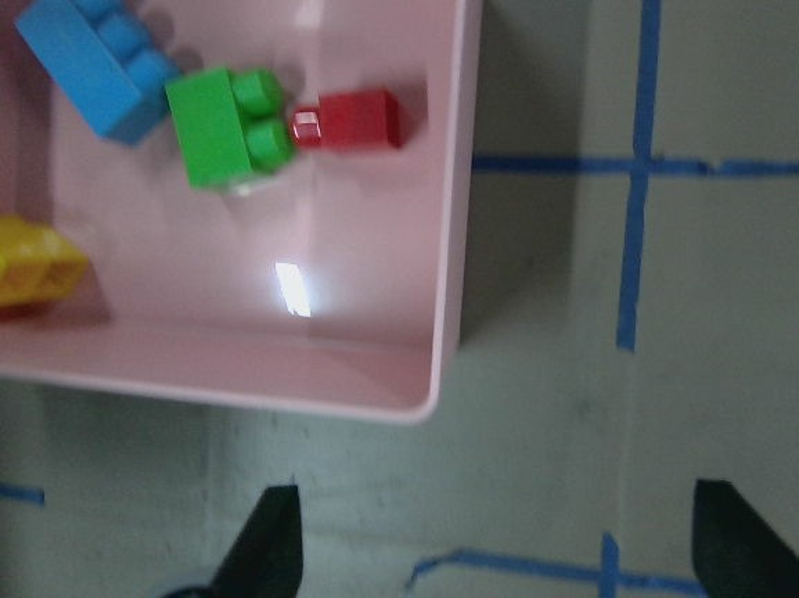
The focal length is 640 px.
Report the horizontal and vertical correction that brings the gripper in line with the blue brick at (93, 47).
That's 21.8 centimeters left and 16.0 centimeters up.
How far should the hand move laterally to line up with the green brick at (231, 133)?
Roughly 13.1 centimeters left for the green brick at (231, 133).
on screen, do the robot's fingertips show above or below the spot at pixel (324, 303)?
In the picture, the robot's fingertips are below the spot at pixel (324, 303).
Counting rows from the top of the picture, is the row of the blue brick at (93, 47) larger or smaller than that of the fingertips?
The row number is smaller for the blue brick at (93, 47).
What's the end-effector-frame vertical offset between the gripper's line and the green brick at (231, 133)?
You need 10.9 centimeters up.
